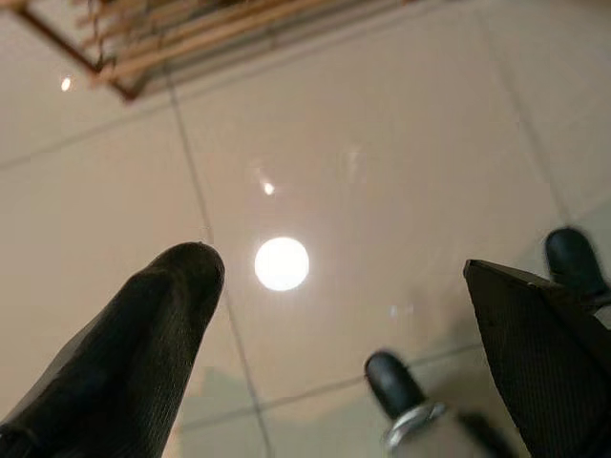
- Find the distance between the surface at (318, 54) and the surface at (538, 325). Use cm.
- Roughly 74.8 cm.
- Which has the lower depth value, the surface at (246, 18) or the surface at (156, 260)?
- It's the surface at (156, 260).
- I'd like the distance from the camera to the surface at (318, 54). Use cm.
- Around 73.1 cm.
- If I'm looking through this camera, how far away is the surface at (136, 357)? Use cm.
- Roughly 6.1 cm.
